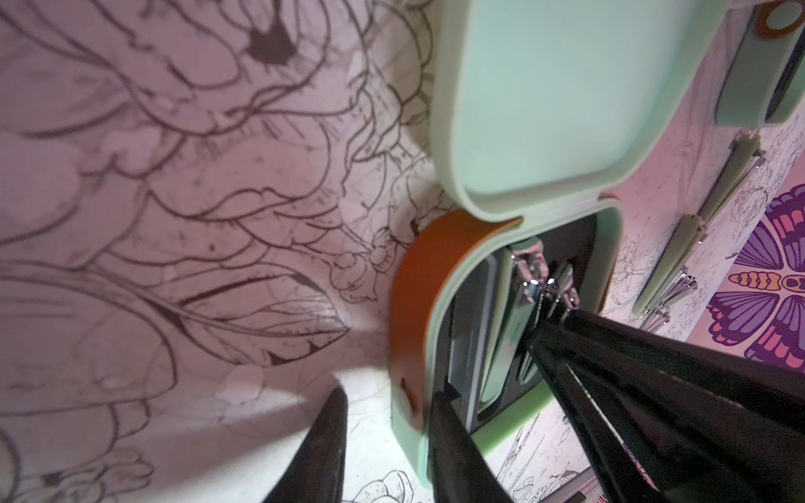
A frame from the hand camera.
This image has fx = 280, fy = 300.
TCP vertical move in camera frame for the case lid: up
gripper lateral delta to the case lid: right 4.1 centimeters
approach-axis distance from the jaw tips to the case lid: 1.3 centimeters
